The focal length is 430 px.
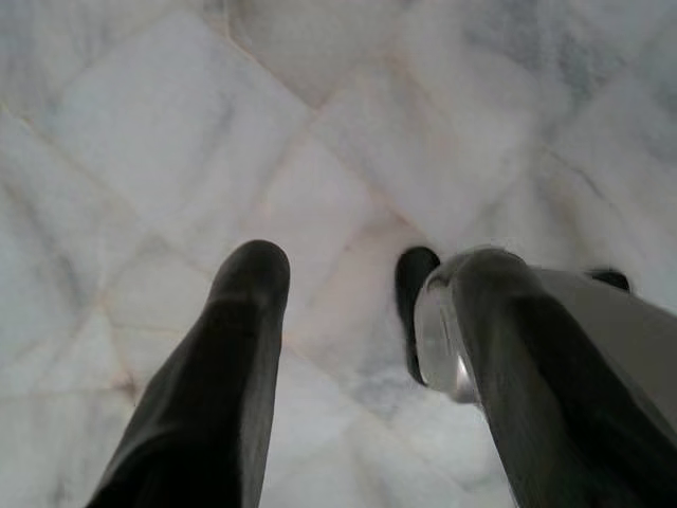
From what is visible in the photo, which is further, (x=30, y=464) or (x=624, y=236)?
(x=30, y=464)

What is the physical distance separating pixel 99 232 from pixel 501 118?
0.619 meters

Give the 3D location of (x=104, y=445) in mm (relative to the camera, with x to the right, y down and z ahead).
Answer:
(-377, 307, 672)

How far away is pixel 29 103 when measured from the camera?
0.656m

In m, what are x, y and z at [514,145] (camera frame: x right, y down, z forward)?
(0.243, -0.148, 0.613)

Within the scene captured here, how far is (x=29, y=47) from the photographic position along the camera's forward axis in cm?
65.2

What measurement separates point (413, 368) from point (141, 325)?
0.415 m

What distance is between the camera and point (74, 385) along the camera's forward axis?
2.194 ft

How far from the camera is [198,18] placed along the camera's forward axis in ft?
2.065

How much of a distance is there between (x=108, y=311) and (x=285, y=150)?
1.203ft

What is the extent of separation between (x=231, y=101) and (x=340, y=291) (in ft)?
1.053

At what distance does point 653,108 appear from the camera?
1.967ft

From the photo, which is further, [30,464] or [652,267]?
[30,464]

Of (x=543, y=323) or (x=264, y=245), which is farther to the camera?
(x=264, y=245)

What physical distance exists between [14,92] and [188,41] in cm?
28.5

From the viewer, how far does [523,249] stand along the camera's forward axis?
62.0 cm

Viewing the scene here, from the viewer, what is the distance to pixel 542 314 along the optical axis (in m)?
0.071

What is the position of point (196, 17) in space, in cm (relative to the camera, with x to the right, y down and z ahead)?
(-21.6, -34.0, 63.0)

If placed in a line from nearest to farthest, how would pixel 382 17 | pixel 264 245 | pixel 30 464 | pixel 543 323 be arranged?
pixel 543 323, pixel 264 245, pixel 382 17, pixel 30 464

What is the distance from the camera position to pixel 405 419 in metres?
0.637

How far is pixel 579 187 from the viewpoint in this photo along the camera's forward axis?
0.612 m

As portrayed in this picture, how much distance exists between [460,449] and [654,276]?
1.226 ft

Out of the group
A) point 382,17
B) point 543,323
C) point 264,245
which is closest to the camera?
point 543,323
